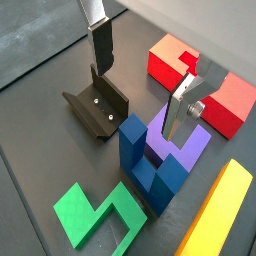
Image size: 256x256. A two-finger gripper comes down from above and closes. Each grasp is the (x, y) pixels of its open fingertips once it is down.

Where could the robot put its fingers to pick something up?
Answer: [[108, 142], [151, 158]]

